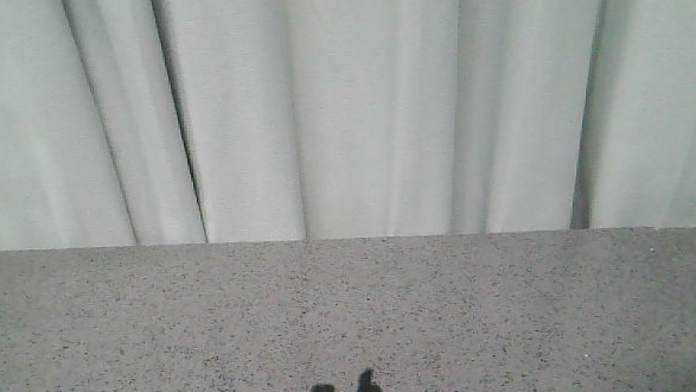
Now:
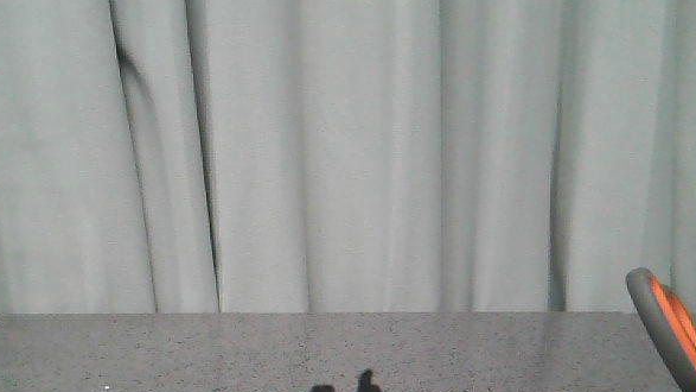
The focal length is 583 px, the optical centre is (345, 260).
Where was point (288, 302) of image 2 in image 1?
[282, 227]
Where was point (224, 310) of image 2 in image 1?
[212, 240]
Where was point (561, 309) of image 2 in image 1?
[585, 225]
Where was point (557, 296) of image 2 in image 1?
[582, 210]
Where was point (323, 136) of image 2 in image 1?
[313, 32]
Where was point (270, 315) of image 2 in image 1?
[263, 244]
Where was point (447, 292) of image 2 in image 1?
[459, 211]
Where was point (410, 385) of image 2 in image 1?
[418, 347]
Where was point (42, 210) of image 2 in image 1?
out of view
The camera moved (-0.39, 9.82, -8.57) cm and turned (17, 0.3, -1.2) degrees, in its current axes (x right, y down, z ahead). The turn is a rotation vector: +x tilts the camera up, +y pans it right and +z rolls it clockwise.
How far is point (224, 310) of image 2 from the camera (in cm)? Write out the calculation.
In image 1: (212, 240)
Lens distortion: small
With the camera's turn undone = (212, 240) rotated by (-17, -0.3, 1.2) degrees = (203, 414)
Parallax in y = 414 - 310 = 104 px
Pixels from centre = 414 - 260 = 154 px
Depth = (focal length * move down - pixels from centre * move ahead) / parallax = (583 * 9.82 - 154 * (-8.57)) / 104 = (5725.06 - (-1319.78)) / 104 = 7044.84 / 104 = 67.7 cm
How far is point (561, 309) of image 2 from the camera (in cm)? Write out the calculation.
In image 1: (585, 225)
Lens distortion: small
With the camera's turn undone = (585, 225) rotated by (-17, -0.3, 1.2) degrees = (587, 406)
Parallax in y = 406 - 309 = 97 px
Pixels from centre = 406 - 260 = 146 px
Depth = (focal length * move down - pixels from centre * move ahead) / parallax = (583 * 9.82 - 146 * (-8.57)) / 97 = (5725.06 - (-1251.22)) / 97 = 6976.28 / 97 = 71.9 cm
